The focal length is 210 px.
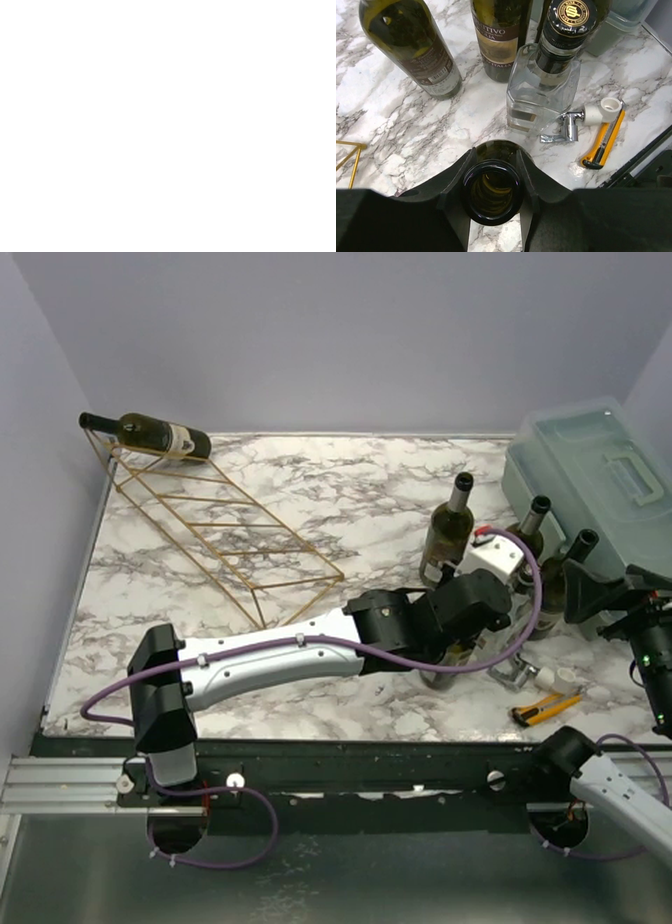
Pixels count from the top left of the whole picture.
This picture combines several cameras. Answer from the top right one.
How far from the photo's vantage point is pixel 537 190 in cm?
7.7

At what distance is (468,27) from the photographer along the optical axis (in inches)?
16.76

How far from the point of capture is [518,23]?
0.787ft

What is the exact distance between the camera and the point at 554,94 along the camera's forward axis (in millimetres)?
190

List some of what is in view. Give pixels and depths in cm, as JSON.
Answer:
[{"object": "black cap", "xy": [568, 26], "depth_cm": 11.5}, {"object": "upright dark green wine bottle", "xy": [492, 191], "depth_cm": 10.4}, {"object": "metal stopper", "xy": [567, 129], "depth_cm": 36.8}]

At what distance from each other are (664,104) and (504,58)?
33.2 centimetres

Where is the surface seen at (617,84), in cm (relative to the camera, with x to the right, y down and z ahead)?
(22.2, -8.8, 40.5)

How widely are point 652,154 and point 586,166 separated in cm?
13.2

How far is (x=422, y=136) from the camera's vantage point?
1.265ft

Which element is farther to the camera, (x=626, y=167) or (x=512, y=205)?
(x=626, y=167)

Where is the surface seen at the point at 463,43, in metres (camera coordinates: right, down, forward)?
(-0.087, -0.173, 0.419)

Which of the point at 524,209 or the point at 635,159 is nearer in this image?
the point at 524,209

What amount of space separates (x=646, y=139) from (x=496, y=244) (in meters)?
0.335

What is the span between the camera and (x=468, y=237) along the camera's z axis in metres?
0.118

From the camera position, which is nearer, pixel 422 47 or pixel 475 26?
pixel 422 47

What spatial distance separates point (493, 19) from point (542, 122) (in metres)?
0.133

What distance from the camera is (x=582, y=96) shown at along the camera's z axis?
0.400 m

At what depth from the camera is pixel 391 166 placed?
0.375m
